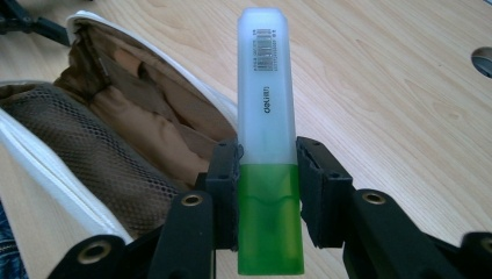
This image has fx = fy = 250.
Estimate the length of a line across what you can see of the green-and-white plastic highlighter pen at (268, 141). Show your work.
Physical size ≈ 2.1 cm
Edge pixels: (239, 141), (295, 141)
Size in the image = 295 - 239 = 56 px
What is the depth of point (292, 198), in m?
0.086
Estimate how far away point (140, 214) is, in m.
0.168
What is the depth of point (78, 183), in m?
0.151
